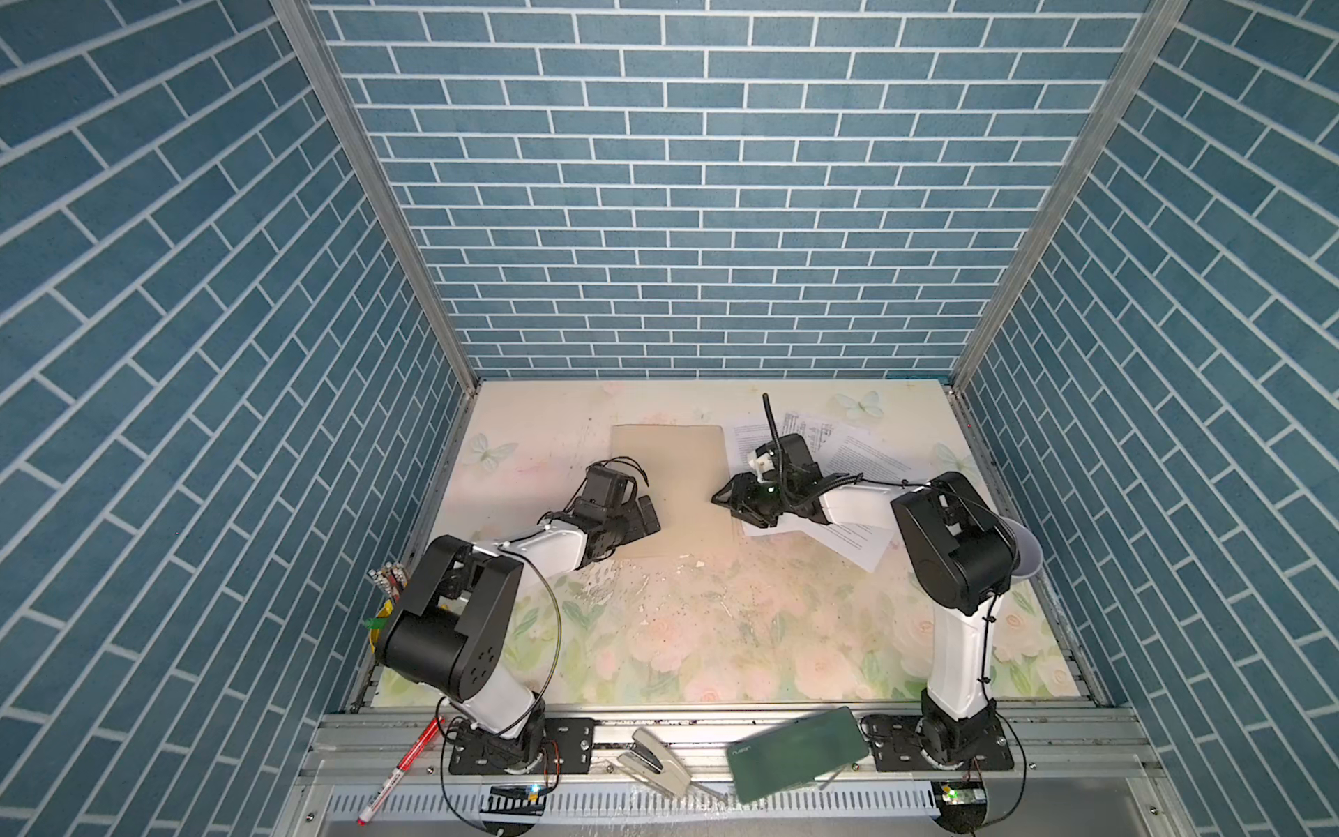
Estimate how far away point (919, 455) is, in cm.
111.0
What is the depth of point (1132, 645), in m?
0.784
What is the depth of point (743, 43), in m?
0.753
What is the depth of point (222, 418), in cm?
61.2
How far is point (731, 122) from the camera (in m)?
0.833
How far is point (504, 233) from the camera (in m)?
0.989
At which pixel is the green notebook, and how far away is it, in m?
(778, 759), 0.738 m
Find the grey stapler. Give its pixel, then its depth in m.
(648, 757), 0.724 m
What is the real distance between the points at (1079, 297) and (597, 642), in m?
1.016
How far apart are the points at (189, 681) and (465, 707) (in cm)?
31.9
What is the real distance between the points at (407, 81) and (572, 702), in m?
0.994
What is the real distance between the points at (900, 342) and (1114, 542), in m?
0.573
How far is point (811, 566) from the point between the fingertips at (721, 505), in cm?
19.9
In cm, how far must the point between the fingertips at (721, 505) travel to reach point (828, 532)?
21.1
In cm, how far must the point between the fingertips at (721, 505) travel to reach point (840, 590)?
26.1
